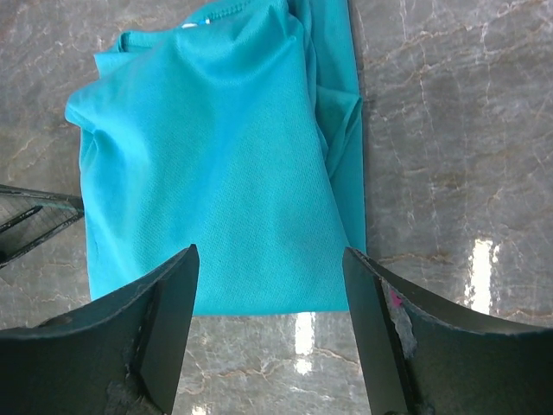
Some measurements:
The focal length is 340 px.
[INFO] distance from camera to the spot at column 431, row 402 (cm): 7.0
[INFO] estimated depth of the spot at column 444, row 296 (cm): 18.4
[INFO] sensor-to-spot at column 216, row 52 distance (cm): 19.8
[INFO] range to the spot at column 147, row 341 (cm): 8.9
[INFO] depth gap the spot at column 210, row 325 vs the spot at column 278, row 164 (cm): 6.4
